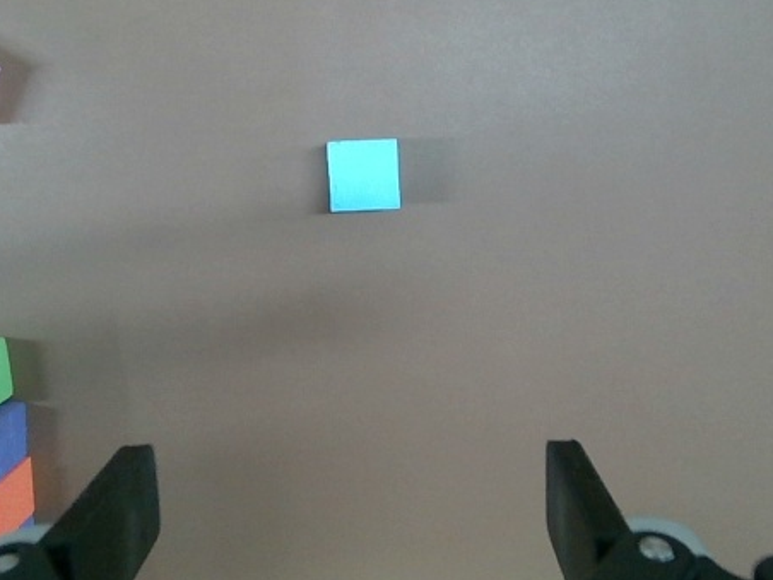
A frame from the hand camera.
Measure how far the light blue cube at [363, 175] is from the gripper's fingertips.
The light blue cube at [363, 175] is 400 millimeters away.
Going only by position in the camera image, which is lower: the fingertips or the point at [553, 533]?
The point at [553, 533] is lower in the camera image.
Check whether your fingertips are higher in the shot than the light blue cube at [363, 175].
No.
